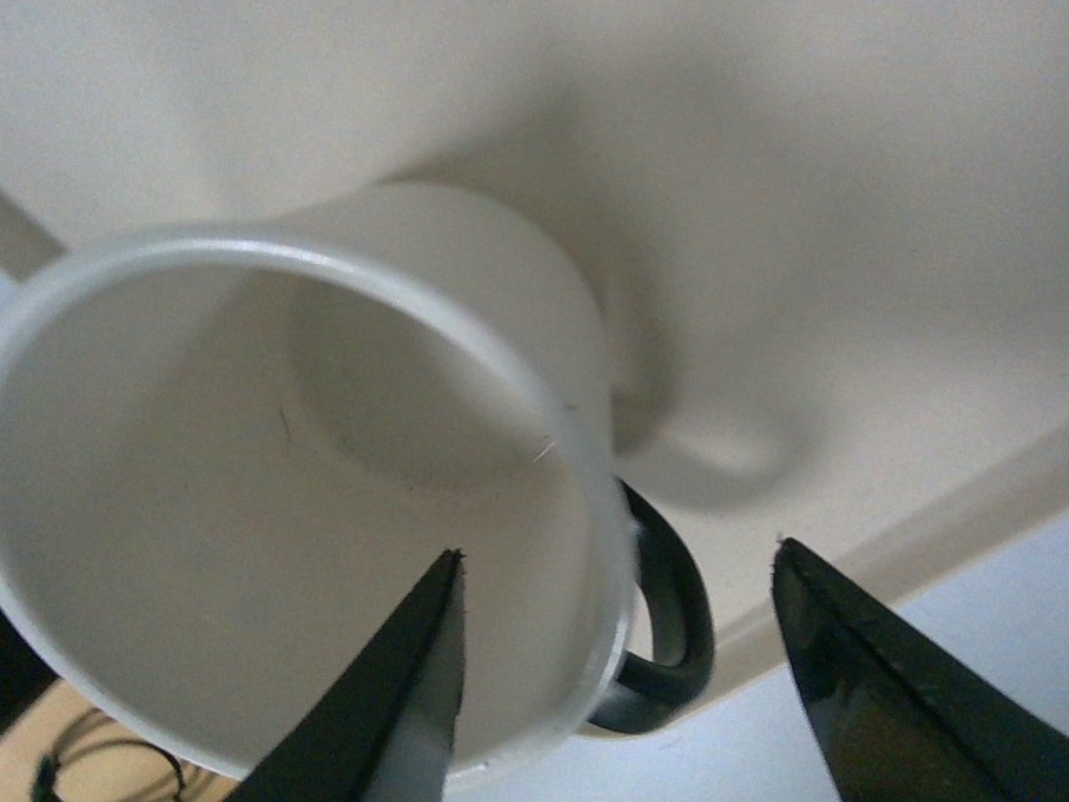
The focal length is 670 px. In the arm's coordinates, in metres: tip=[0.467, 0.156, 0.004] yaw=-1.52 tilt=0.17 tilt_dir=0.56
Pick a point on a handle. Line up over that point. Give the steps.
Handle: at (672, 624)
Where the gripper would land: (587, 558)
Offset right in the image ≈ 0.018 m
Offset up in the image ≈ -0.025 m
Image right, in the arm's axes = (cos(yaw), sin(yaw)) = (cos(-1.52), sin(-1.52)) = (0.051, -0.999)
Image up, in the arm's axes = (-sin(yaw), cos(yaw)) = (0.999, 0.051)
Move = offset right × image right + offset up × image up = 0.018 × (0.051, -0.999) + (-0.025) × (0.999, 0.051) = (-0.024, -0.019) m
New position = tip + move = (0.467, 0.156) + (-0.024, -0.019) = (0.443, 0.137) m
Length of the move = √((-0.024)² + (-0.019)²) = 0.031 m
Lined up before moving (within 0.02 m)? 0.031 ≥ 0.02, so no
